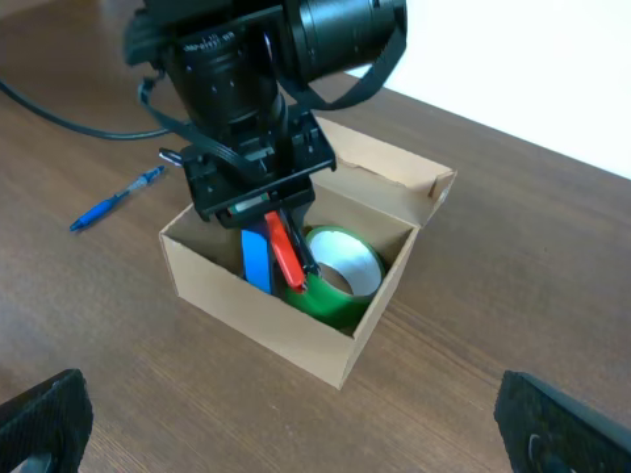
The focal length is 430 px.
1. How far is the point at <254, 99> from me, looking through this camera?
About 9.4 inches
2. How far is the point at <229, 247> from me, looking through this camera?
About 18.5 inches
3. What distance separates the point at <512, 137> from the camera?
About 26.7 inches
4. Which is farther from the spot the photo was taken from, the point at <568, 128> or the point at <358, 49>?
The point at <568, 128>
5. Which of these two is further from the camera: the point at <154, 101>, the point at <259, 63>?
The point at <154, 101>
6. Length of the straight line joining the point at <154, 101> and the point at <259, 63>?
About 20.2 inches
